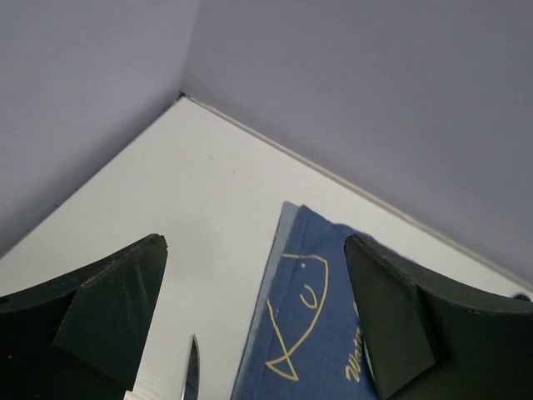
Operator: Estimate how much forward motion is left before the fingertips come level with the cloth at <306, 356>.
Robot: 3.9 centimetres
Operator: Is the knife rightward of where the gripper currently is?
Robot: nope
Operator: right of the claw: the cloth at <306, 356>?
Robot: yep
